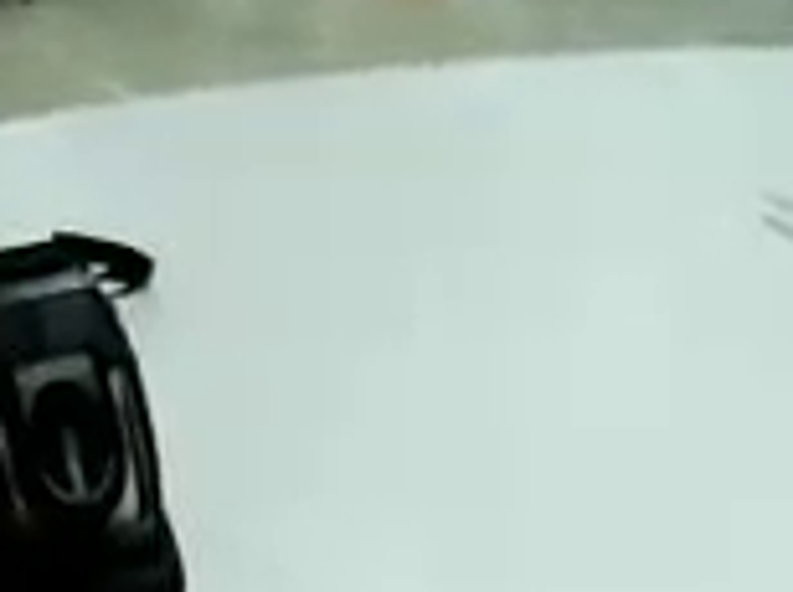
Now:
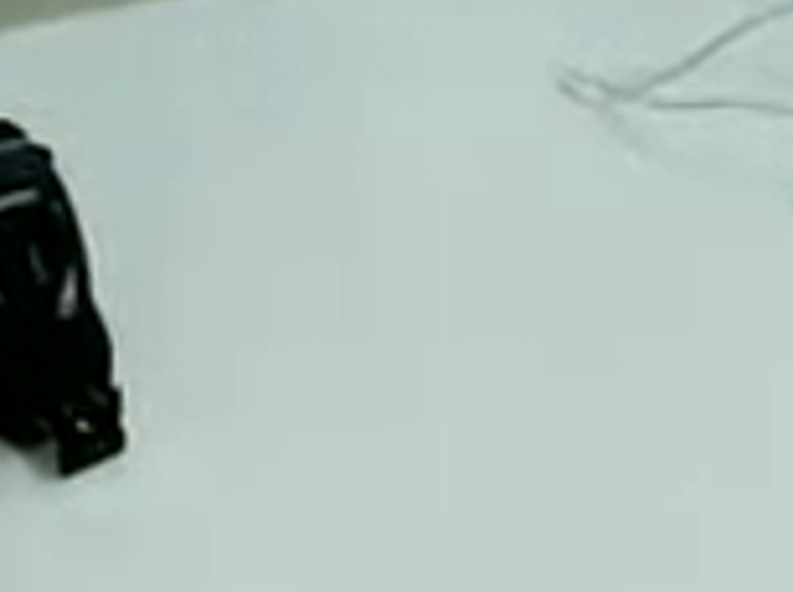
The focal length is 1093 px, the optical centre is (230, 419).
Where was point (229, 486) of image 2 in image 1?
out of view
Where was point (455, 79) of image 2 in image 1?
[646, 209]
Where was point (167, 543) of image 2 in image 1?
out of view
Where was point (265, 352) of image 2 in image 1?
out of view
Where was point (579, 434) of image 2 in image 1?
out of view
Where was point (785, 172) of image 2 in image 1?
out of view
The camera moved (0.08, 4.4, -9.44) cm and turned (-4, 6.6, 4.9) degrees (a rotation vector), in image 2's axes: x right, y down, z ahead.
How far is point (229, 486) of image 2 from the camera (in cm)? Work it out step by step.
Same point in image 1: out of view, so can't triangulate
Depth by eye ~ 31.0 cm
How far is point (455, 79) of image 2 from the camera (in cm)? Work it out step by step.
Same point in image 1: (646, 209)
Lens distortion: too large to triangulate
Depth by eye ~ 54.9 cm
